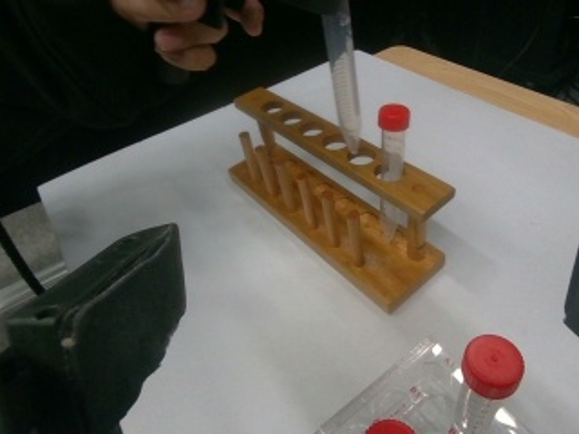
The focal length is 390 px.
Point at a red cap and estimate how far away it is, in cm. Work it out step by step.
Position in the image: (493, 360)
Edge pixels: (483, 394), (502, 338)
Size in the image = sqrt((502 - 483)^2 + (394 - 338)^2) = 59 px
Actual size ≈ 2.1 cm
Distance = focal length * actual size / size in the image = 390 * 2.1 / 59 = 13.9 cm
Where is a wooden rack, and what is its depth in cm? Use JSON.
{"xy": [333, 221], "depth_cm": 31.4}
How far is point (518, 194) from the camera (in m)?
0.38
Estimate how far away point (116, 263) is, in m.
0.07
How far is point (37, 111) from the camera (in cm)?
29.1
